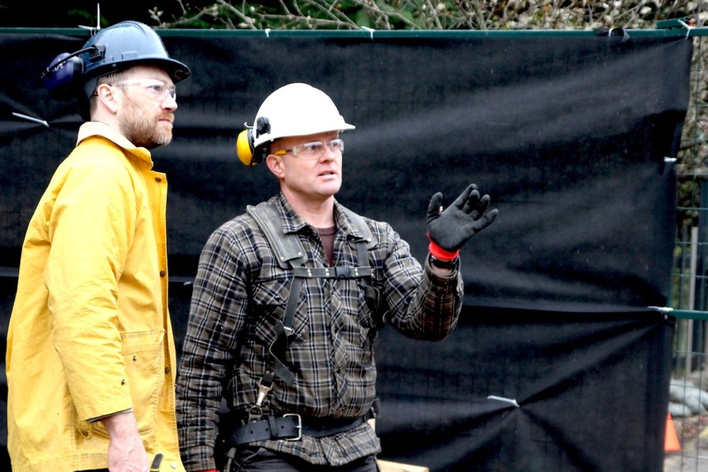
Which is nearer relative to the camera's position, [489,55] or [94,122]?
[94,122]

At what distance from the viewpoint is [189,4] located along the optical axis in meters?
15.3

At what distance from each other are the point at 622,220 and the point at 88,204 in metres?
4.14

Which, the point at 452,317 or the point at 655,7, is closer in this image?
the point at 452,317

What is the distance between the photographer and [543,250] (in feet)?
30.4

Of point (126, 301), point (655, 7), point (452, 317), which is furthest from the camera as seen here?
point (655, 7)

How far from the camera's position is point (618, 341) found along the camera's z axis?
9.07 metres

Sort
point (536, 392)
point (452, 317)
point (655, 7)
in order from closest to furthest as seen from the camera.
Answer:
point (452, 317) → point (536, 392) → point (655, 7)

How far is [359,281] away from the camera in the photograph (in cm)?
686

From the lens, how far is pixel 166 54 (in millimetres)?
6385

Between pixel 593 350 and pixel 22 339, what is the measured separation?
4106mm

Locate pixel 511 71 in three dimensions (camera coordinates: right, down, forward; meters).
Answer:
(0.76, -0.79, 9.27)

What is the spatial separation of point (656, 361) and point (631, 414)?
0.92 ft

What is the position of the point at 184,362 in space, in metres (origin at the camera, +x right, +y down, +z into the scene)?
(-0.60, 0.44, 6.73)

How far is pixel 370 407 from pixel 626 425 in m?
2.43

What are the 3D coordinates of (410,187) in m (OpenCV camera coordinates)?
(0.28, -0.24, 9.51)

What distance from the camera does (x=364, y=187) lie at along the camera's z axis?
9.60 m

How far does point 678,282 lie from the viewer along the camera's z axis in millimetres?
9073

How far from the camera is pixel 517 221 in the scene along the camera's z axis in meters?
9.30

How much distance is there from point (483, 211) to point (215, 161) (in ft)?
12.5

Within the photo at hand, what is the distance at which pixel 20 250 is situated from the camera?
10177 mm

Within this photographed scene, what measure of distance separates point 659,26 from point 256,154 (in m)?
2.50
